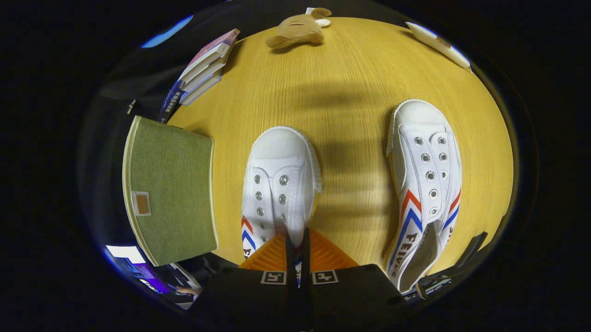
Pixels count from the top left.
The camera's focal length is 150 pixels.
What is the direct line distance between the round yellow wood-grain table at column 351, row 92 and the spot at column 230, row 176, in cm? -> 24.5 cm
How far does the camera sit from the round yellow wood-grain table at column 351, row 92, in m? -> 0.173 m
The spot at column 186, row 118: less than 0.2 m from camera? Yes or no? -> no
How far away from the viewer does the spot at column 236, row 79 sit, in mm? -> 263 mm
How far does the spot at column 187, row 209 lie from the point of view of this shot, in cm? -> 20.3 cm
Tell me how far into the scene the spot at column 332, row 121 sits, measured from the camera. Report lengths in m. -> 0.183 m
